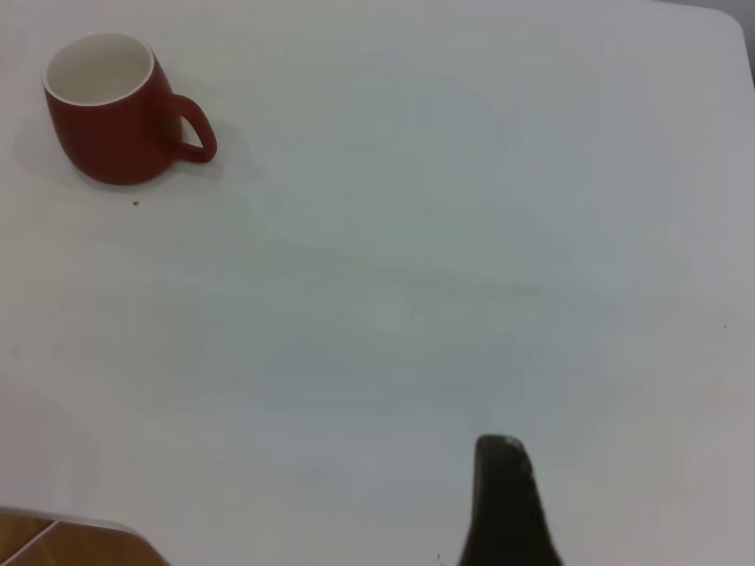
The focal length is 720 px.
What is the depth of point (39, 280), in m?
0.540
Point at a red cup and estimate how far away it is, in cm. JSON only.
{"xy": [106, 131], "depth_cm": 52.5}
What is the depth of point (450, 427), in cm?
48.5
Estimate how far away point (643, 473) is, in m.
0.471
